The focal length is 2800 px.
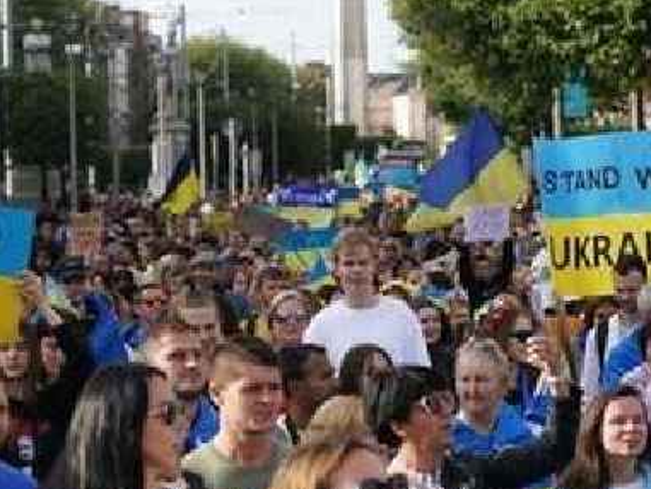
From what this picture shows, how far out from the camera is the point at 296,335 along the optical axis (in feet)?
45.6

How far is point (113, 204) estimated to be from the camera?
6880cm

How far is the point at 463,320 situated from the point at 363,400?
9066 millimetres

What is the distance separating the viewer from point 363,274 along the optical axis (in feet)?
40.3

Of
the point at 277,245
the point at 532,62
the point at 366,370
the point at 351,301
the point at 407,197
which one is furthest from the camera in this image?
the point at 407,197

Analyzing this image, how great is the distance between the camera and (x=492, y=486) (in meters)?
8.46

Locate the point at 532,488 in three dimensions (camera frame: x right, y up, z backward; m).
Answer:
(0.72, -0.85, -9.77)

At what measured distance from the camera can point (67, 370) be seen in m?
12.2

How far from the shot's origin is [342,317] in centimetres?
1226

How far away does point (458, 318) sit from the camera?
1733 cm

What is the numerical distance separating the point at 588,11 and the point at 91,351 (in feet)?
68.7

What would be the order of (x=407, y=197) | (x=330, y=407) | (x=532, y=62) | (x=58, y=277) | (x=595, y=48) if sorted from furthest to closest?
(x=407, y=197) → (x=532, y=62) → (x=595, y=48) → (x=58, y=277) → (x=330, y=407)

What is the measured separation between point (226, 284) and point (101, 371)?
1616 cm

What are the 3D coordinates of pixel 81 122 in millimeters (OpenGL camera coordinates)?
(-6956, 3478, -79721)

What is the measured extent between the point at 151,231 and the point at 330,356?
97.9ft

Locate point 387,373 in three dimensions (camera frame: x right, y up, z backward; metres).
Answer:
(0.18, -0.38, -8.17)

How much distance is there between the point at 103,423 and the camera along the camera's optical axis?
20.4ft

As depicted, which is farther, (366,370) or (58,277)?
(58,277)

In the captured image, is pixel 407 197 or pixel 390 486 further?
pixel 407 197

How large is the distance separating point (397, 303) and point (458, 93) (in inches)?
2101

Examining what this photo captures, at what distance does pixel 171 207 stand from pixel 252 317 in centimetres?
2091

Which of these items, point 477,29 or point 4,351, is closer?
point 4,351

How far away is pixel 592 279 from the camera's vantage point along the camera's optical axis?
44.2ft
